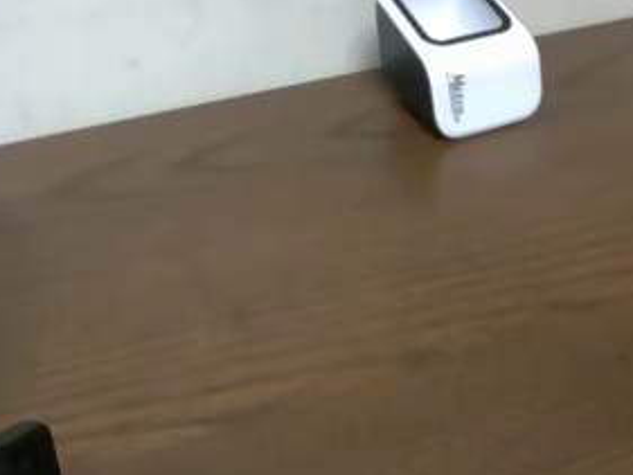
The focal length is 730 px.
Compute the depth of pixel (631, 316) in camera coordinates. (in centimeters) 34.3 centimeters
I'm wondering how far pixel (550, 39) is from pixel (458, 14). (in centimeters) 17.4 centimeters
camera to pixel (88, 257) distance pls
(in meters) 0.442 meters
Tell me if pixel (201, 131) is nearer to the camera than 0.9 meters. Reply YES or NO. YES
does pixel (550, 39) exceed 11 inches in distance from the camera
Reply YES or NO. YES
